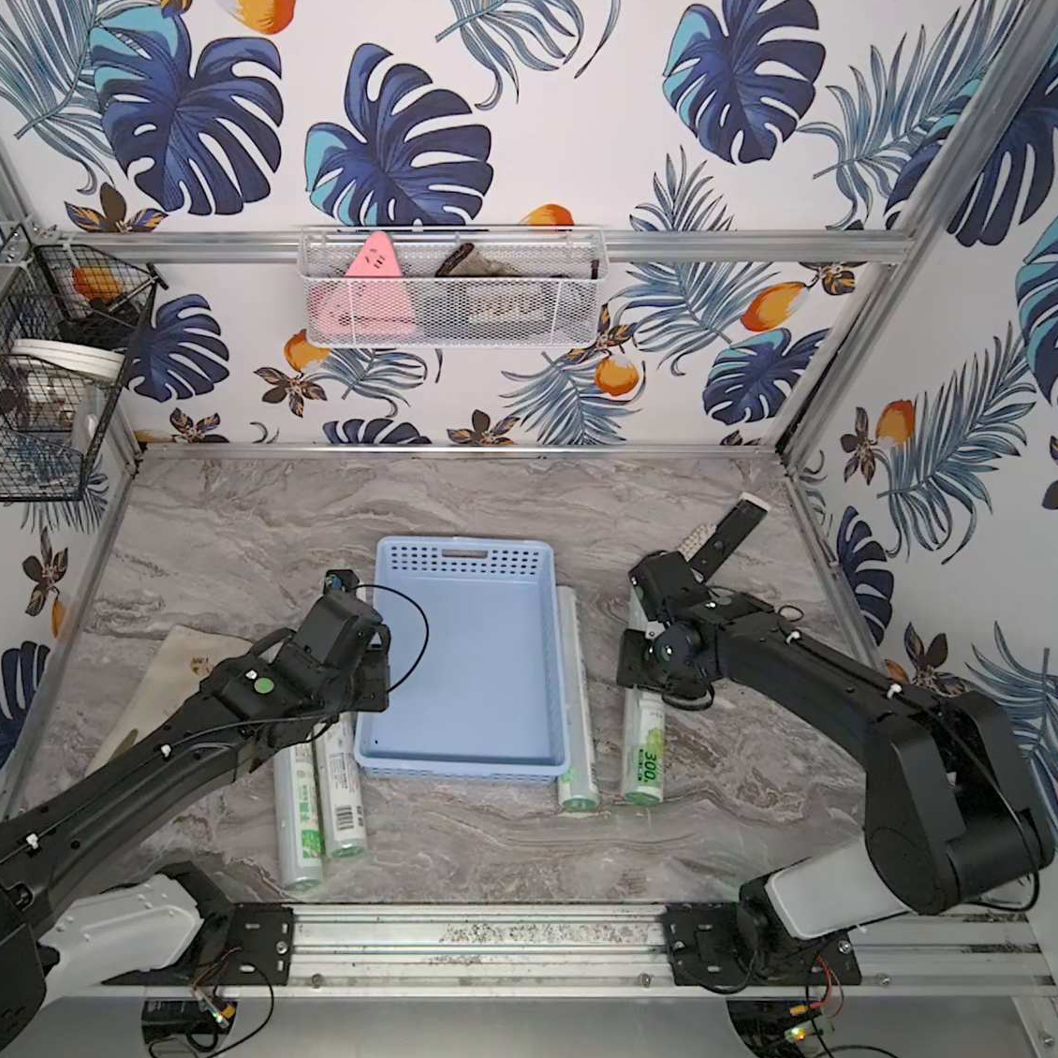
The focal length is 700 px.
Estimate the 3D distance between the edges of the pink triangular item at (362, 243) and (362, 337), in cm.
11.7
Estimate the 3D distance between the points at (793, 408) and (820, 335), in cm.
15.4
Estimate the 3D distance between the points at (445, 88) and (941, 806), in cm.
84.9
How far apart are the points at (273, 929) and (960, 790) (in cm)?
66.5
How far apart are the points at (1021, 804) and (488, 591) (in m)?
0.67
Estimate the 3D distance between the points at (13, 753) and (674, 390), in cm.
113.8
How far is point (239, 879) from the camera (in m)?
0.81
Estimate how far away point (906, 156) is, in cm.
88.3
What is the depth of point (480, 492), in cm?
118.3
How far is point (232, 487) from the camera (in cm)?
118.2
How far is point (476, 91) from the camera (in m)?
0.82
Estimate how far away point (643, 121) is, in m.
0.85
